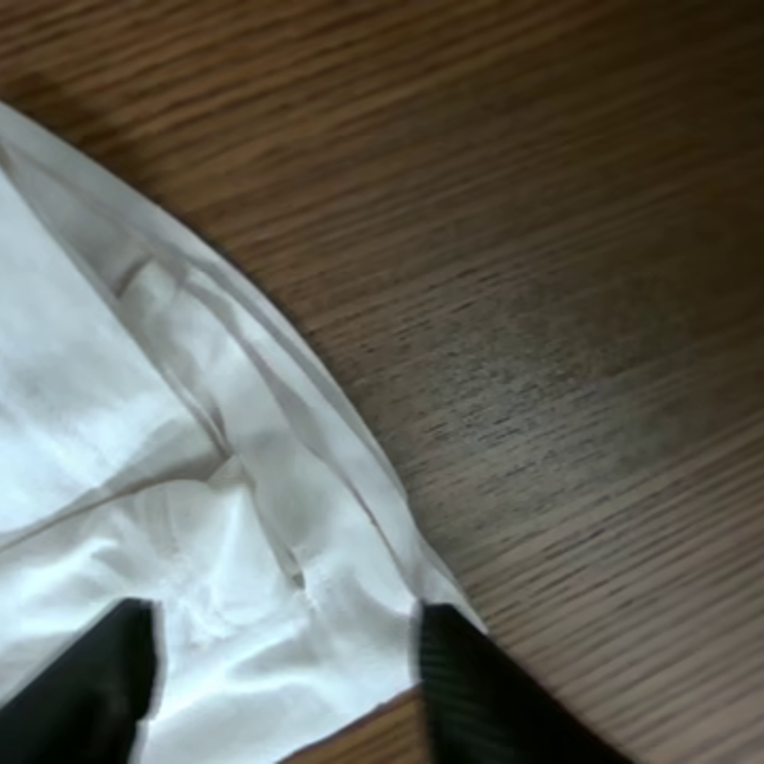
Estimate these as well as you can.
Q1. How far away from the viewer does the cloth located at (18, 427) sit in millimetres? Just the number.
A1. 134

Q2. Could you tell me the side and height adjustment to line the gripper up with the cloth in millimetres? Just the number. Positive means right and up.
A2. [-53, +7]

